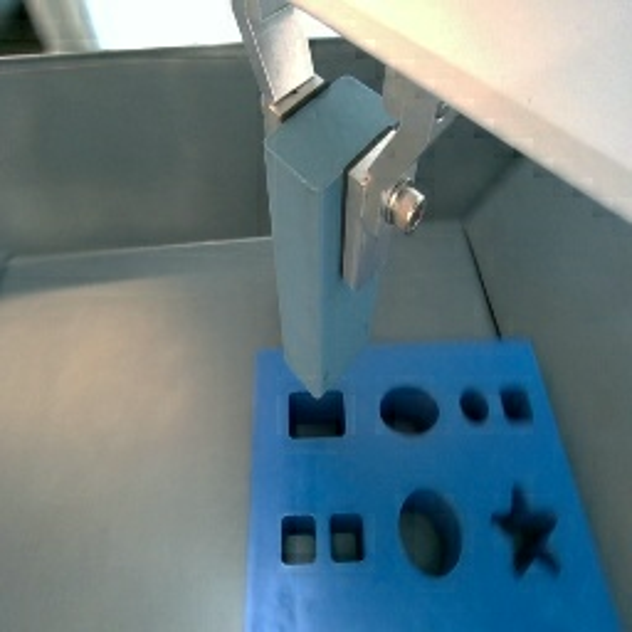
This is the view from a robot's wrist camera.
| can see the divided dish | no |
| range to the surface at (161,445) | 0.335 meters |
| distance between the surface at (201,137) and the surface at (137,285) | 0.137 meters |
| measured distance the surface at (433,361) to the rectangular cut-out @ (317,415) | 0.102 meters |
